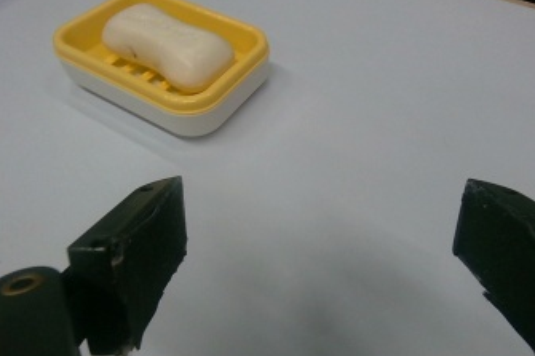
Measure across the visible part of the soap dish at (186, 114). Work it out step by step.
True size: about 13.4 cm
Opposite edges: (67, 23), (249, 93)
Size in pixels = sqrt((249 - 67)^2 + (93 - 23)^2) = 195 px
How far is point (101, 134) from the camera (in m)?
0.228
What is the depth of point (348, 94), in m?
0.264
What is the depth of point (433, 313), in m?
0.173
